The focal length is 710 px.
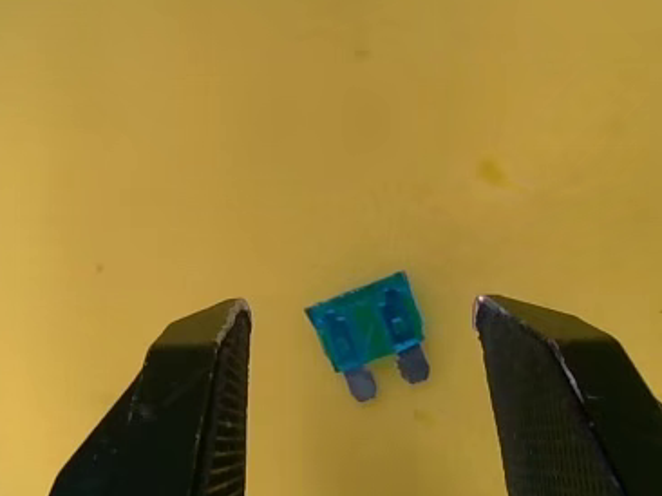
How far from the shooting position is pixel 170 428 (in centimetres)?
6.7

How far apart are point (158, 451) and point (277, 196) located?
0.255ft

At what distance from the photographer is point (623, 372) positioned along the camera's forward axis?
0.073m

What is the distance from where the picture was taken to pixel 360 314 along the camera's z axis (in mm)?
124

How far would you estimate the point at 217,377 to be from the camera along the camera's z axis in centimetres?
7.5

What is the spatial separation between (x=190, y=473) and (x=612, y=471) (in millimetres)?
38

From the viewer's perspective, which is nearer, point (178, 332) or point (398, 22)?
point (178, 332)

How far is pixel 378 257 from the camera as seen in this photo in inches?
5.03

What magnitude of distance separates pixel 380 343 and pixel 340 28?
6.1 centimetres

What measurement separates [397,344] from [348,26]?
61 mm

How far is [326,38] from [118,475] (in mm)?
98

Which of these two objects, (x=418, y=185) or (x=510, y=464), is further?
(x=418, y=185)

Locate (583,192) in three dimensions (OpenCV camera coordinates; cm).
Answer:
(4.1, -0.9, 11.7)

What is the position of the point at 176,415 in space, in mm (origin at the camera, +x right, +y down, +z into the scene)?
(-15, 16, 69)

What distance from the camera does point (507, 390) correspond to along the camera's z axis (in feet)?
0.299

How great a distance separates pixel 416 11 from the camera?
0.431 feet

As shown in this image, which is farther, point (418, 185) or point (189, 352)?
point (418, 185)

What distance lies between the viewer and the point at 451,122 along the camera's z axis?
0.416 feet

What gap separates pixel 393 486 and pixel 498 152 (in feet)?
0.191

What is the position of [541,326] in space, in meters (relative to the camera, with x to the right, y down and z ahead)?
(0.024, 0.009, 0.083)

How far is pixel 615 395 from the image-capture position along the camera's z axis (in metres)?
0.070
